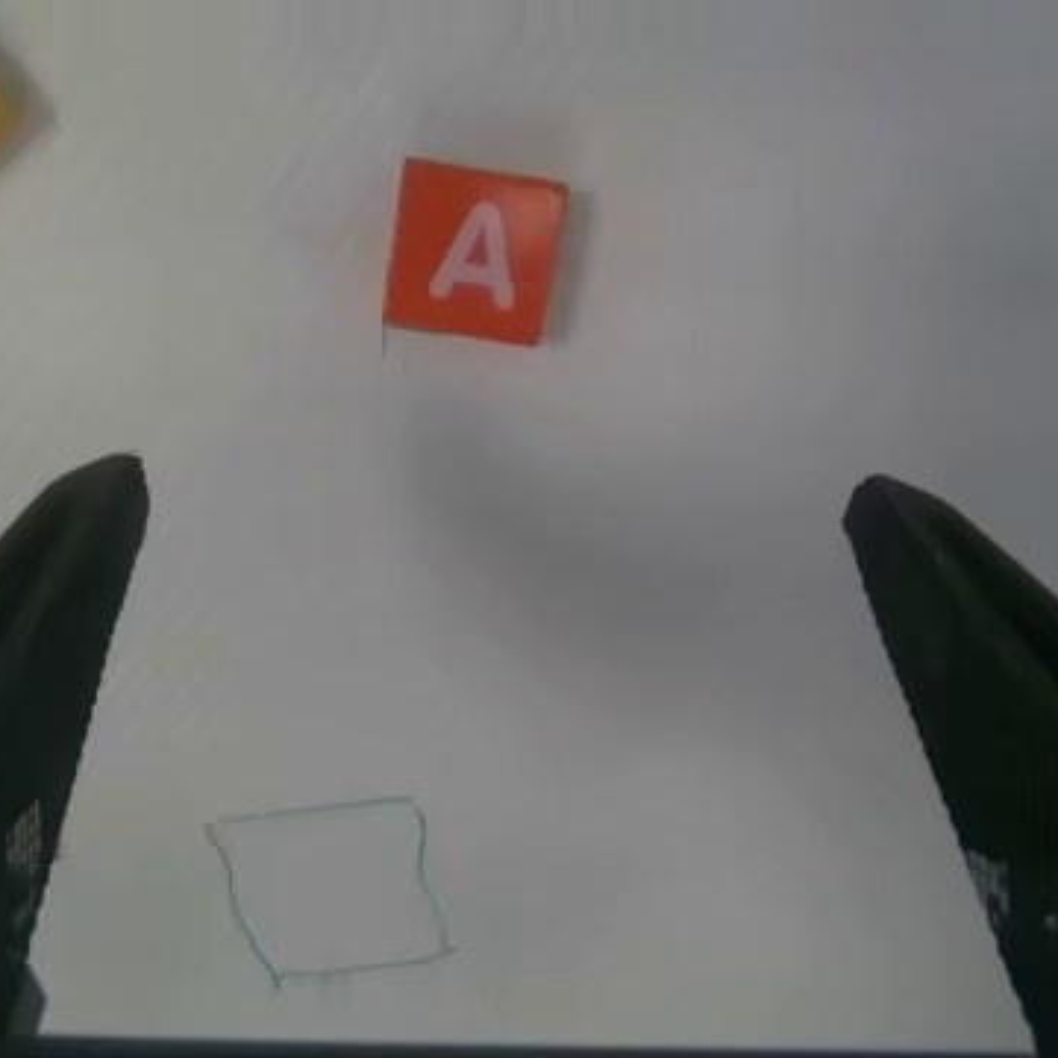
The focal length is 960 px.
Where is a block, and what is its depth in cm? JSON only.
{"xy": [477, 218], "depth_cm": 17.1}
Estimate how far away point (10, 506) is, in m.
0.20
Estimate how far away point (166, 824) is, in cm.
22.5
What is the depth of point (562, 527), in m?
0.20
